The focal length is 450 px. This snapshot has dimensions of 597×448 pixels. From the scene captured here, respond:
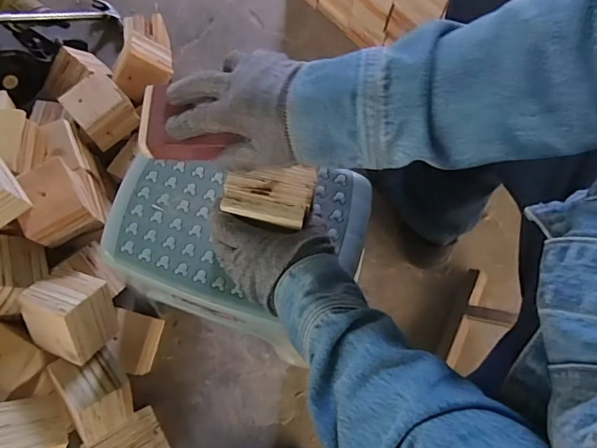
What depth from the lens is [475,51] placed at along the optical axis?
335mm

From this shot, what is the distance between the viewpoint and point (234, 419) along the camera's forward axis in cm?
76.7

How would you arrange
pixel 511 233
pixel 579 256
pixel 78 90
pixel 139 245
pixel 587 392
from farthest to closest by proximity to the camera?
pixel 511 233
pixel 78 90
pixel 139 245
pixel 579 256
pixel 587 392

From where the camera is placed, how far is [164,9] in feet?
3.316

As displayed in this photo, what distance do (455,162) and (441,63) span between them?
0.269 ft

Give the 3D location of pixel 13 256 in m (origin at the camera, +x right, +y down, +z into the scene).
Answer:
(-0.429, 0.048, 0.636)

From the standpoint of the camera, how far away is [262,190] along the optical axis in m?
0.457

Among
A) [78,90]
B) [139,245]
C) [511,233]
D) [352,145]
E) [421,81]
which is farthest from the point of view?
[511,233]

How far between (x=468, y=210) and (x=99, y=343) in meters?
0.575

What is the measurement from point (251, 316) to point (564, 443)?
345 mm

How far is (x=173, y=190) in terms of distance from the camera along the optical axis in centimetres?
55.2

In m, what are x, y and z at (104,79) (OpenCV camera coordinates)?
(-0.345, -0.256, 0.767)

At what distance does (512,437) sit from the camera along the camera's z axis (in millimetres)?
276

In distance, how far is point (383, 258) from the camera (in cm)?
85.2

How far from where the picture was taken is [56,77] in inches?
32.70

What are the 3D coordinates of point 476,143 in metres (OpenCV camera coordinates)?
(0.139, -0.063, 0.367)

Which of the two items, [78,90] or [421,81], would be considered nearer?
[421,81]

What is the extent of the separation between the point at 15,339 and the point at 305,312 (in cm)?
51.1

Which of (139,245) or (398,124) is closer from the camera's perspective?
(398,124)

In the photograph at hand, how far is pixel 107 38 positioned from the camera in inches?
38.59

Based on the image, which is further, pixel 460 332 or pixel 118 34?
pixel 118 34

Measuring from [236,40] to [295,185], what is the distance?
70.0 centimetres

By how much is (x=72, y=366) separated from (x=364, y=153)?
0.507m
